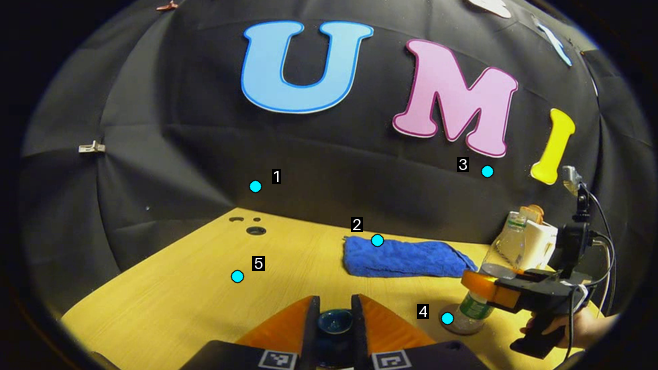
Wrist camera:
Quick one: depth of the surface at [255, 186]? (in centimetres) 60.8cm.
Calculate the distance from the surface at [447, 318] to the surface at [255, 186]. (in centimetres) 60.6cm.
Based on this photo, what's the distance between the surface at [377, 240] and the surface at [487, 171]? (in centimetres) 39.1cm.
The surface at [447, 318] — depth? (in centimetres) 25.2cm.
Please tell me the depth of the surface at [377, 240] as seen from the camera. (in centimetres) 52.0cm.
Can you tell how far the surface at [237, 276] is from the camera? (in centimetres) 34.0cm.
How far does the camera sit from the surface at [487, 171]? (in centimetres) 48.6cm.
